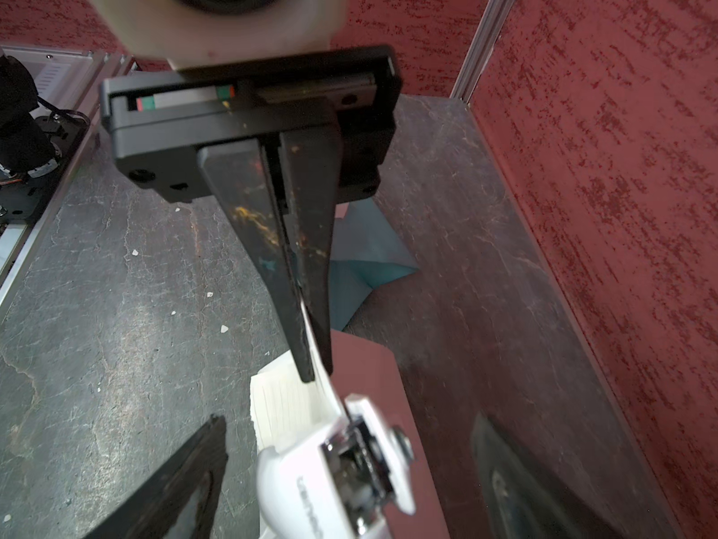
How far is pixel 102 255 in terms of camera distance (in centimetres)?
37.2

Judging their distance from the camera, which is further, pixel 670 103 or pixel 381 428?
pixel 670 103

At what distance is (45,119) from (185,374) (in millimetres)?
458

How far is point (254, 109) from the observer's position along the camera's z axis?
97 mm

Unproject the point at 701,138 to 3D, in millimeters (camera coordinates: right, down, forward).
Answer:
(351, -125, 324)

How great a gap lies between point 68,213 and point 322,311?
19.10 inches

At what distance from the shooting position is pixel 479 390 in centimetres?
37.3

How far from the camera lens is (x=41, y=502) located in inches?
9.94

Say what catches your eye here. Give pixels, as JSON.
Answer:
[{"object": "lined receipt", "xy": [279, 402]}]

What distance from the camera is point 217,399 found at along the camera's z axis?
1.040 feet

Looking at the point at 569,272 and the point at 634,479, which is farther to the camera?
the point at 569,272

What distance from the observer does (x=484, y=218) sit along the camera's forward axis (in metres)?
0.525

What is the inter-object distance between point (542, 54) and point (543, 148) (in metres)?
0.148

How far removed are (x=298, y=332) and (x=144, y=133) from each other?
7.7 cm

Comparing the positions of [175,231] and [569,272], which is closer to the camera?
[175,231]

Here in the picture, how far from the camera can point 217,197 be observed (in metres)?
0.094

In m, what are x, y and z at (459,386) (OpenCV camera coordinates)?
(0.120, 0.131, 0.371)

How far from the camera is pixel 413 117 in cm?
64.4
